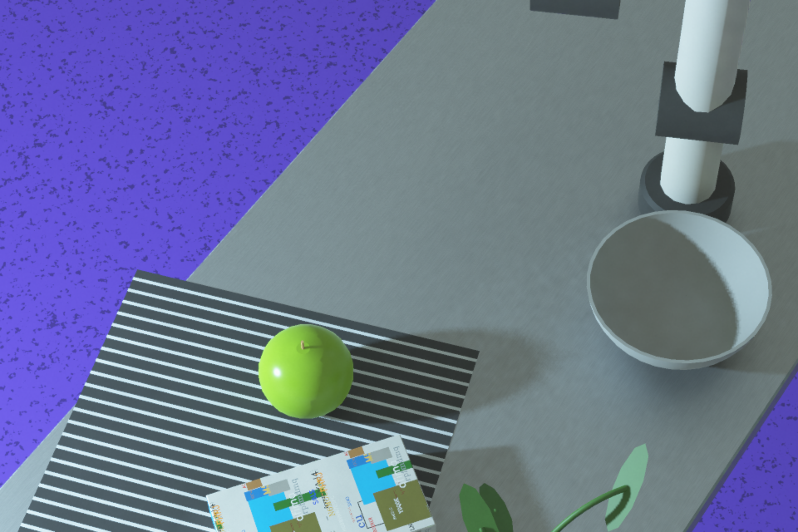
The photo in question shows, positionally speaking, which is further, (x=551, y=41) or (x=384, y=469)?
(x=551, y=41)

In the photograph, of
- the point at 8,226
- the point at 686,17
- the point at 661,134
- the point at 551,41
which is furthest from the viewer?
the point at 8,226

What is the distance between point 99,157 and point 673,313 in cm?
130.0

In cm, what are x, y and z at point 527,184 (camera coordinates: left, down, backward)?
(-12.0, -7.6, -175.4)

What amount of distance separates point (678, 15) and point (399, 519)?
63.5 cm

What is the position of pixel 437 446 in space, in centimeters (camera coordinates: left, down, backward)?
(-3.3, 15.4, -159.9)

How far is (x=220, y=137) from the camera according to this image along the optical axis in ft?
9.08

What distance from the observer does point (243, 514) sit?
152.5 cm

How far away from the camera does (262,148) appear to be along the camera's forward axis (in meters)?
2.75

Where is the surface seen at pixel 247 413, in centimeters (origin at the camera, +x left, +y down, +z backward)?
(13.1, 12.7, -162.2)

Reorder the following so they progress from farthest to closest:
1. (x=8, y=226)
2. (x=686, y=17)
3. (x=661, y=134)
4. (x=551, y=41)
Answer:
(x=8, y=226) → (x=551, y=41) → (x=661, y=134) → (x=686, y=17)

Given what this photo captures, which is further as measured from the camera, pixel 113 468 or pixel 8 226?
pixel 8 226

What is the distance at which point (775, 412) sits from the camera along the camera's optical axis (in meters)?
2.48

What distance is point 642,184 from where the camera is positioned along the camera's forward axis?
1710 mm

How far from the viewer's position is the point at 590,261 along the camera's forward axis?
5.366ft

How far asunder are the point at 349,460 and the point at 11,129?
1394 millimetres

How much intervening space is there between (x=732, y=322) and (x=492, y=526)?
0.51m

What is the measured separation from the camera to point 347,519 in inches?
59.85

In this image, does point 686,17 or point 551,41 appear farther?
point 551,41

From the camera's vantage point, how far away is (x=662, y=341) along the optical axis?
64.87 inches

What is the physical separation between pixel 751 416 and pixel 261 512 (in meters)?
0.43

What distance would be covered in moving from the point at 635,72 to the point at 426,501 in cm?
50.6

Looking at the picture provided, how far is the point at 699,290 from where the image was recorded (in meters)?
1.68
